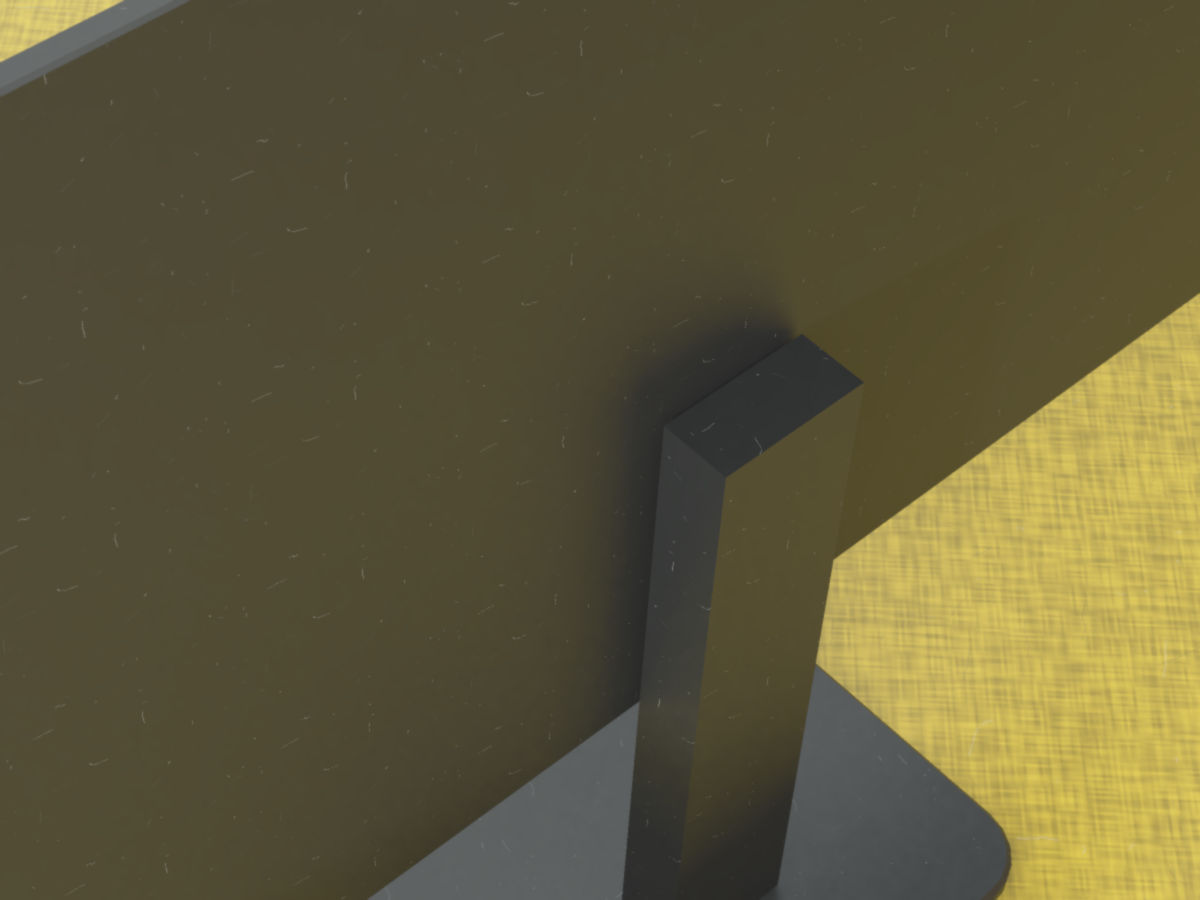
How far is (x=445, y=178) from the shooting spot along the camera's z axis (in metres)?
0.604

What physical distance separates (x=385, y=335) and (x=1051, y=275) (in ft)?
1.055

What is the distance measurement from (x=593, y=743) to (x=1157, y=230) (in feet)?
0.925

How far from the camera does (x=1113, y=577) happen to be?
3.531ft

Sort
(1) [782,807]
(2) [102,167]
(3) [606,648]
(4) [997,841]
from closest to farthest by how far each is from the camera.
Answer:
(2) [102,167], (3) [606,648], (1) [782,807], (4) [997,841]

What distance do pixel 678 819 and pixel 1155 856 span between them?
0.220 meters

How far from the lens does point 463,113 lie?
0.594m

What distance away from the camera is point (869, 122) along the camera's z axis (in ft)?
2.385

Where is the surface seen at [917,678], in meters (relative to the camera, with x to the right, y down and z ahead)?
(0.124, 0.089, 1.039)

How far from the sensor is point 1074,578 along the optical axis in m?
1.075

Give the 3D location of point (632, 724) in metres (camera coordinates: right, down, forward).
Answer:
(0.012, 0.104, 1.007)

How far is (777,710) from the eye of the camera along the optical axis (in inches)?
33.98

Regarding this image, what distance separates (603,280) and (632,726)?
0.360 metres

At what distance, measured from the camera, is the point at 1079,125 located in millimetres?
822

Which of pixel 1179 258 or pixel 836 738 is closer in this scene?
pixel 1179 258

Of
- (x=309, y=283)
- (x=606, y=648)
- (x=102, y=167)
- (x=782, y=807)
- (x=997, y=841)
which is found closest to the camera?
(x=102, y=167)

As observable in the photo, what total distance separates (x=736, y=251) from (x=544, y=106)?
4.65 inches

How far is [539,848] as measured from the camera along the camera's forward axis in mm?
970

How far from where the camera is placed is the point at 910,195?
2.527 feet

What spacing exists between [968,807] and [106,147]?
0.559 metres

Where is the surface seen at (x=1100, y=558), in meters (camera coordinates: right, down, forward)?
(0.203, 0.044, 1.083)

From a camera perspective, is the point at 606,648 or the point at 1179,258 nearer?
the point at 606,648
